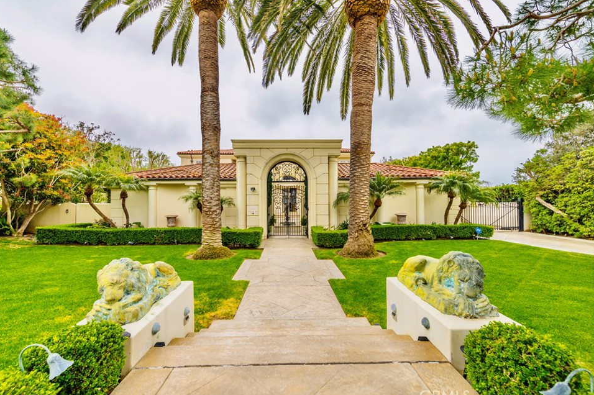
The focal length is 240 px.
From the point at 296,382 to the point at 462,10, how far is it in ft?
38.7

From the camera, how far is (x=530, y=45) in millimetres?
3389

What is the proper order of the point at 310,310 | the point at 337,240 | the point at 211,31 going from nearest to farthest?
the point at 310,310
the point at 211,31
the point at 337,240

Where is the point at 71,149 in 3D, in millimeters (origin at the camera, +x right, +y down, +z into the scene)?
(-16527, -3519, 17145)

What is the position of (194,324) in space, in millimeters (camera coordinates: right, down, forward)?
(-1780, 2184, 4157)

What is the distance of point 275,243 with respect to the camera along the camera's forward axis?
39.5 feet

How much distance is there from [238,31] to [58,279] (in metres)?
11.9

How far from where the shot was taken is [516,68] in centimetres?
328

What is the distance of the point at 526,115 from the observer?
3590 millimetres

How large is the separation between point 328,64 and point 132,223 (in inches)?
547

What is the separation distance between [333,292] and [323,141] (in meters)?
8.85

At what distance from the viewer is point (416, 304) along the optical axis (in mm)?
3032

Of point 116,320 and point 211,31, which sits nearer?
point 116,320

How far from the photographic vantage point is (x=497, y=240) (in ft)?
42.4

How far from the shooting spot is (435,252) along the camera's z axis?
32.4 ft

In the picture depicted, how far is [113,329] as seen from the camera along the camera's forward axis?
213cm

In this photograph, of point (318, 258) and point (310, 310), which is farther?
point (318, 258)

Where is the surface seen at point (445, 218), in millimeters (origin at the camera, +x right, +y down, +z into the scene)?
(8843, 1233, 14779)

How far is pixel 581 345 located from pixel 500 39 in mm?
4321

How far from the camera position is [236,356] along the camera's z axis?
2520mm

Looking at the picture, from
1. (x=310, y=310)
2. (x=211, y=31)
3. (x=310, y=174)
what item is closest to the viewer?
(x=310, y=310)

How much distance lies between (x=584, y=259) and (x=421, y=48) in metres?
9.64
